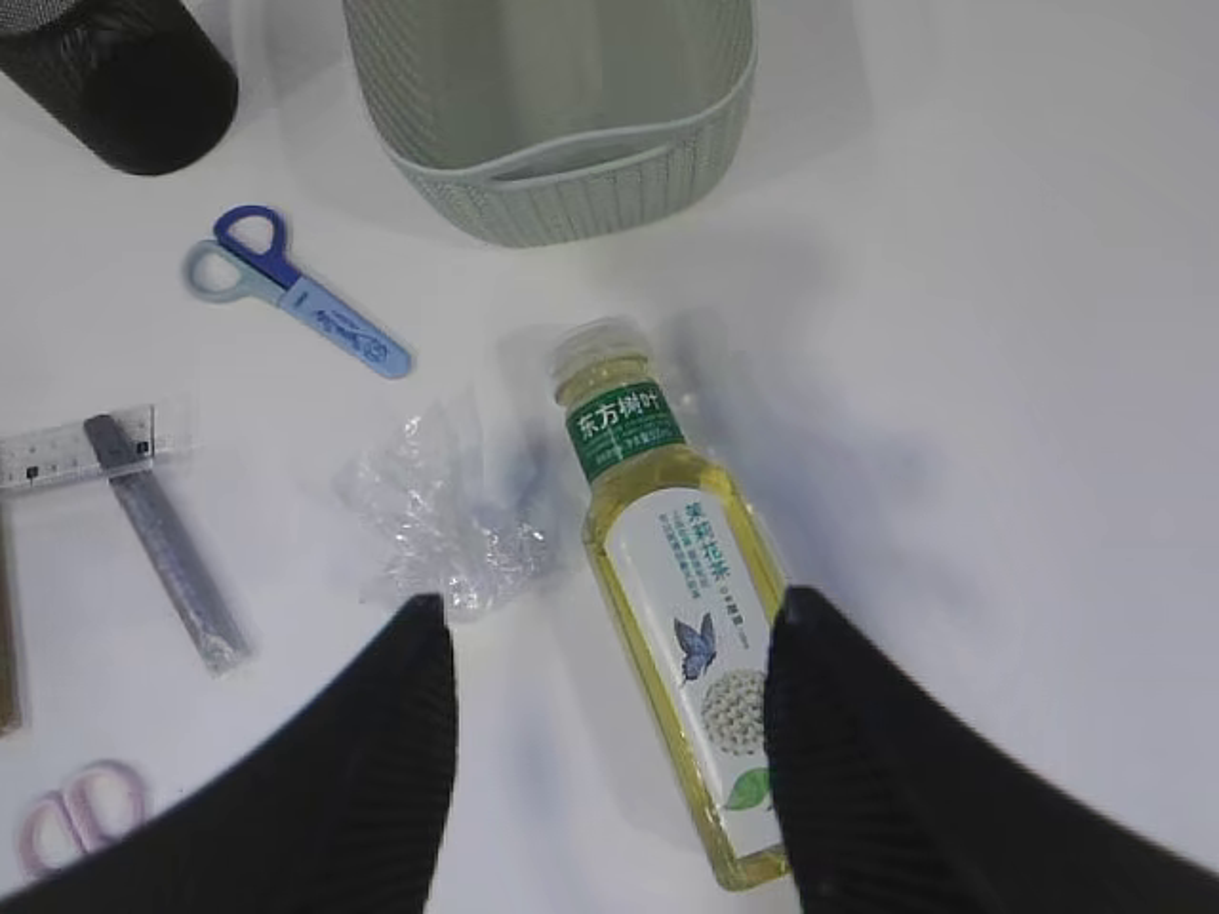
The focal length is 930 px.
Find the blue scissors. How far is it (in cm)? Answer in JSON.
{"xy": [296, 294], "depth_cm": 42.7}
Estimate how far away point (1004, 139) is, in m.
0.42
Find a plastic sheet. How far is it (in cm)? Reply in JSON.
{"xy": [429, 516], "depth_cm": 39.7}
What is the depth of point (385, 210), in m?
0.44
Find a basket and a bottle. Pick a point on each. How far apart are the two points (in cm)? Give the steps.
Basket: pixel (555, 115), depth ≈ 44.2 cm
Bottle: pixel (677, 593), depth ≈ 31.6 cm
Gap across the image ≈ 20.8 cm
Depth gap = 44.2 - 31.6 = 12.6 cm
Straight-line distance = sqrt(gap across the image^2 + depth gap^2) = sqrt(20.8^2 + 12.6^2) = 24.3 cm
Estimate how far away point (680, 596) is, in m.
0.32
